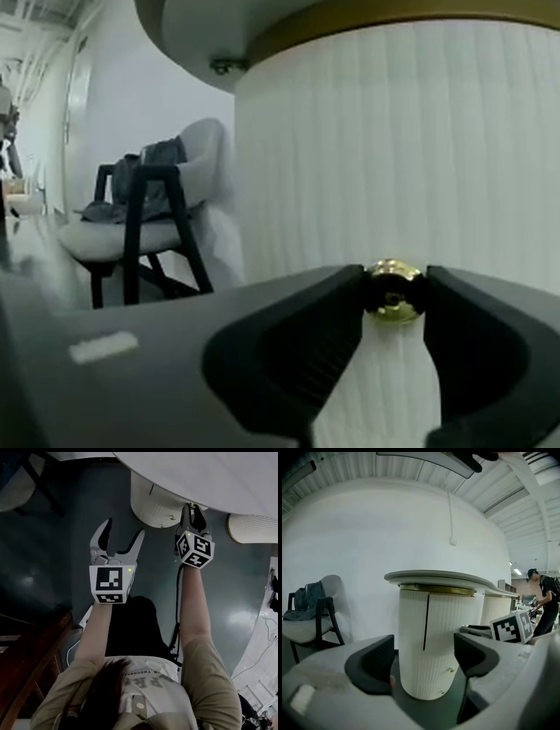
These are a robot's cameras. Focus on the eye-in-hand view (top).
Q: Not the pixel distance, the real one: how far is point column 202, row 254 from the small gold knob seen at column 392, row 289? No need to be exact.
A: Approx. 1066 mm.
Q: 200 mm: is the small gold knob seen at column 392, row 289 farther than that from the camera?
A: No.
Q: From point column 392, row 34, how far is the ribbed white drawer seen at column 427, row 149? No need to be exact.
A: Approx. 52 mm.
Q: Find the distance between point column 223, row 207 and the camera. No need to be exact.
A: Approx. 994 mm.
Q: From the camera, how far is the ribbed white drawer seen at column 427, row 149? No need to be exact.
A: Approx. 90 mm.
